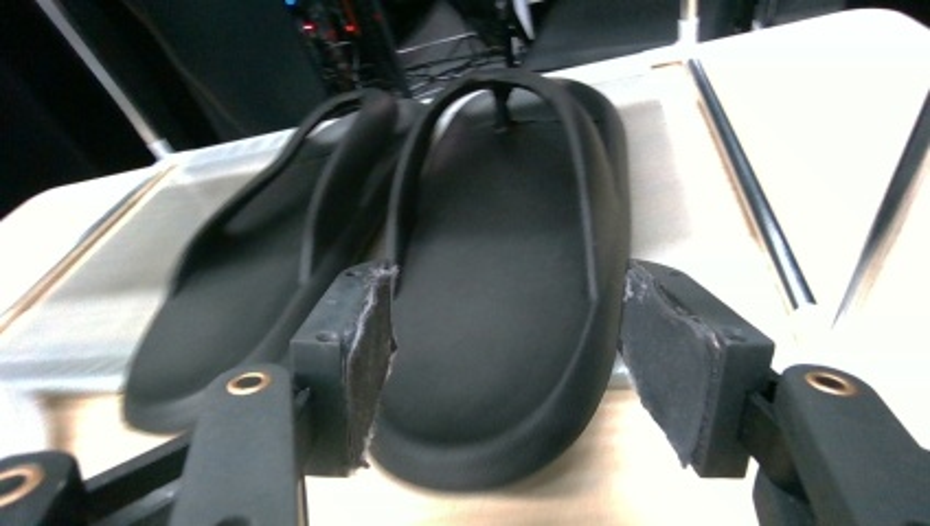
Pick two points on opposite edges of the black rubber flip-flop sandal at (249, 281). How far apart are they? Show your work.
Physical size ~ 21.1 cm
Edges: (139, 426), (391, 97)
Apparent size = sqrt((391 - 139)**2 + (426 - 97)**2) = 414 px
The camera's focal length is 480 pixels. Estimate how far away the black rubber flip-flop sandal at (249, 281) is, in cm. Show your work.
Distance = focal length * physical size / apparent size = 480 * 21.1 / 414 = 24.5 cm
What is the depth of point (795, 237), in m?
0.201
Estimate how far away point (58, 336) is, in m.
0.295
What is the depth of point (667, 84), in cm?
31.8
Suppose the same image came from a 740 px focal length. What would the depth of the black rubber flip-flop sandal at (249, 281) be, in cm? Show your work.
Distance = focal length * physical size / apparent size = 740 * 21.1 / 414 = 37.7 cm
